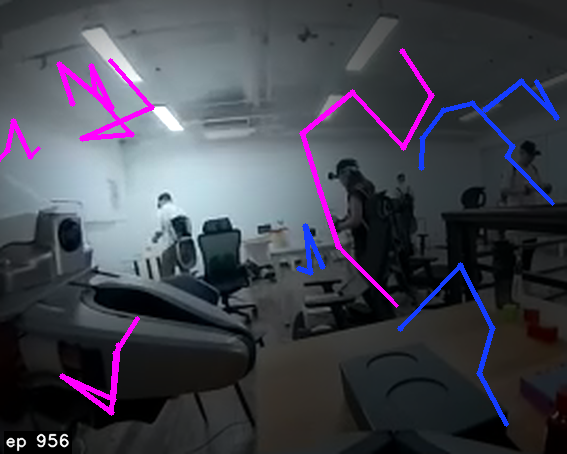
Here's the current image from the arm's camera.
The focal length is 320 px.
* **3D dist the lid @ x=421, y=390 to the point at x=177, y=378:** 0.337 meters
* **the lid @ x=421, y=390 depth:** 0.350 meters
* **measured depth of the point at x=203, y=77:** 4.907 meters
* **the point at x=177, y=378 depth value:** 0.138 meters
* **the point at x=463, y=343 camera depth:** 0.575 meters
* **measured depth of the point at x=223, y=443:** 1.501 meters
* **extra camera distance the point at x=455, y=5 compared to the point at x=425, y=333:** 0.752 meters
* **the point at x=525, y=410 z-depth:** 0.317 meters
